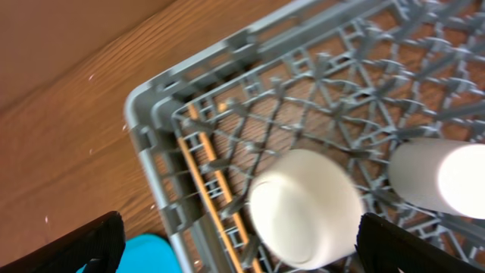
How far must the arm move sideways so the gripper is aligned with the grey dish rack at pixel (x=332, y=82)?
right: 0.115 metres
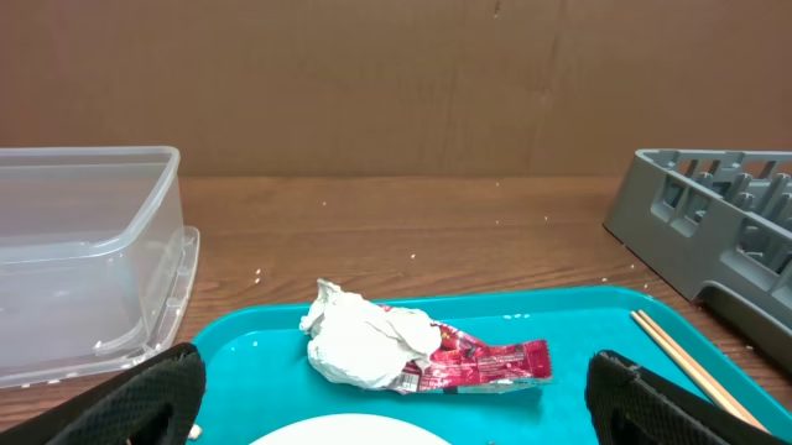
How far must the arm move sideways so the gripper is aligned with the grey dish rack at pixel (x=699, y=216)?
right: 0.309 metres
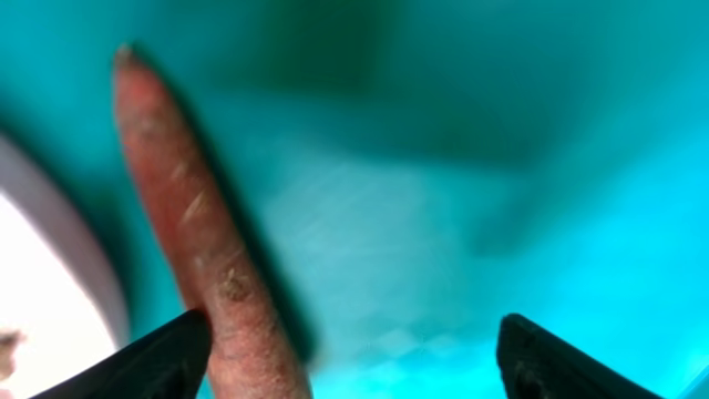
How far must the arm move sideways so the gripper is aligned with the carrot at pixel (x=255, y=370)?
left: 0.028 metres
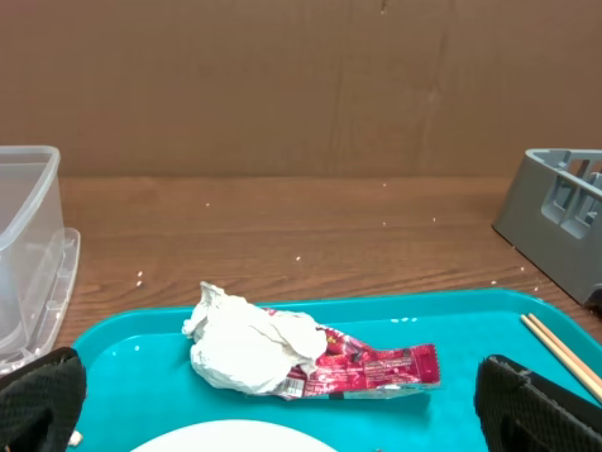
How far must the arm move sideways so the gripper is aligned with the grey dish rack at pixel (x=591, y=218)?
right: 0.311 metres
